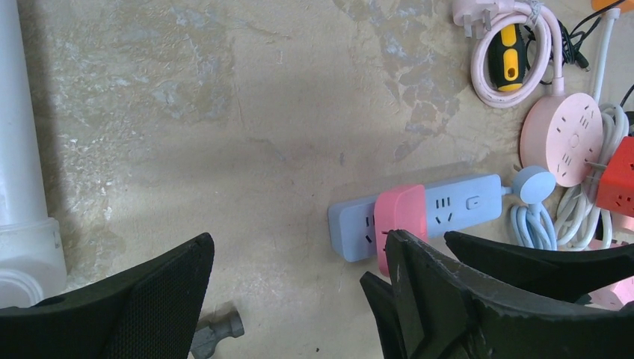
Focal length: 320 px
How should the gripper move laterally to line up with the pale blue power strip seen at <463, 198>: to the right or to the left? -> right
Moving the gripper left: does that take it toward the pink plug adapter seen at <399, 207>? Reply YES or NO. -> NO
